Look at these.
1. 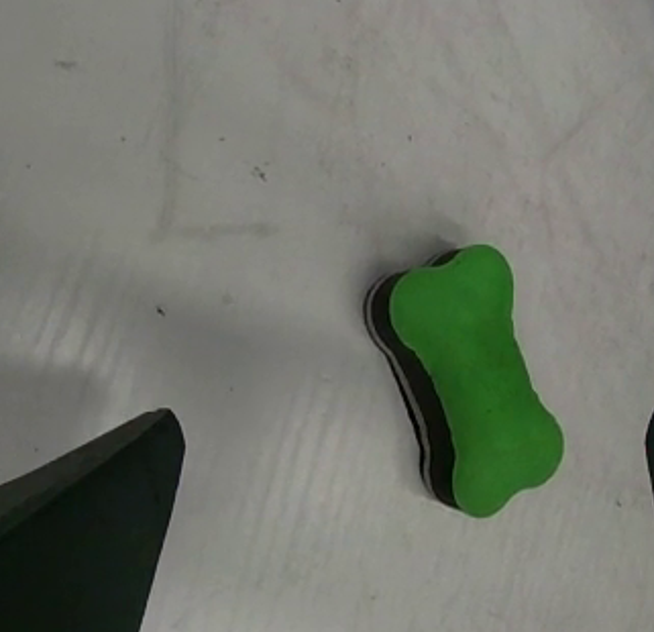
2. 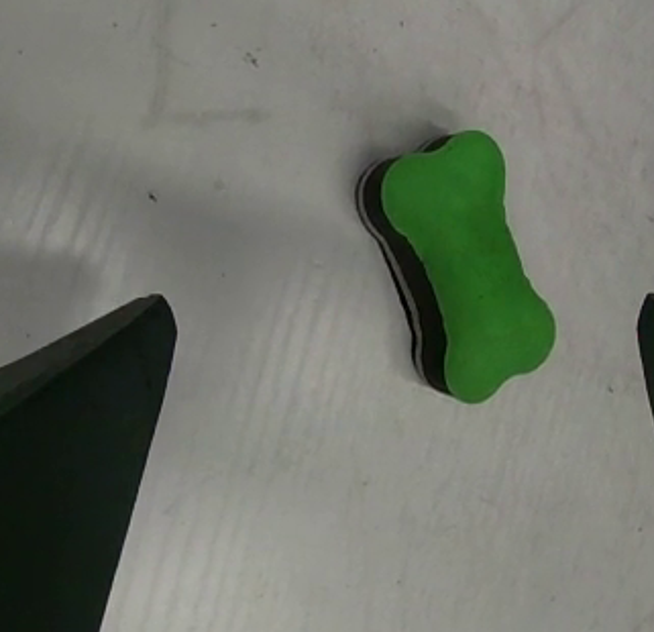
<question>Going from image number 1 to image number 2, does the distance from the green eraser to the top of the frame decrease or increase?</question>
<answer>Decrease.</answer>
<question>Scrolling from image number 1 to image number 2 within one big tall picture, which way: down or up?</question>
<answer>Down.</answer>
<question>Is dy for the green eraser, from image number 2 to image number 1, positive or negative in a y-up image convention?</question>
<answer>Negative.</answer>
